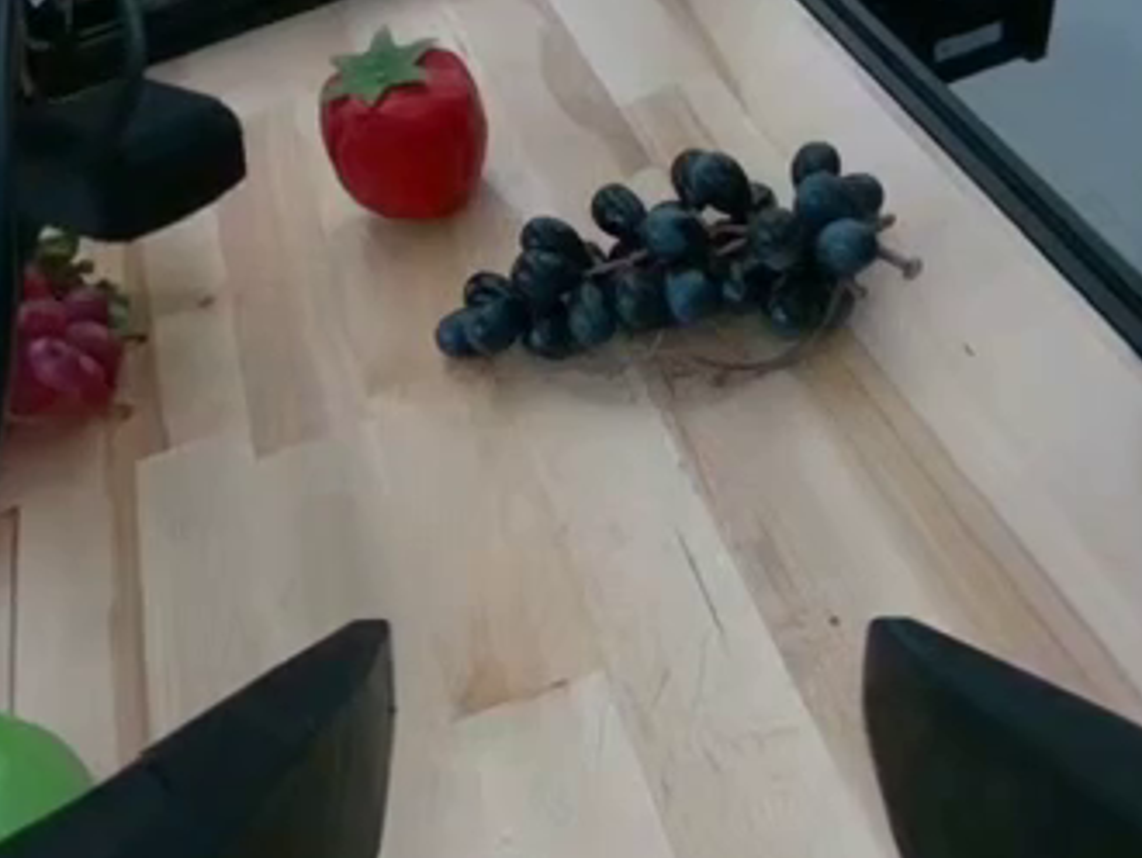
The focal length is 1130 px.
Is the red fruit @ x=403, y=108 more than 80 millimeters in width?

no

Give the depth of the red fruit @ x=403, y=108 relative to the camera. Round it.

16 inches

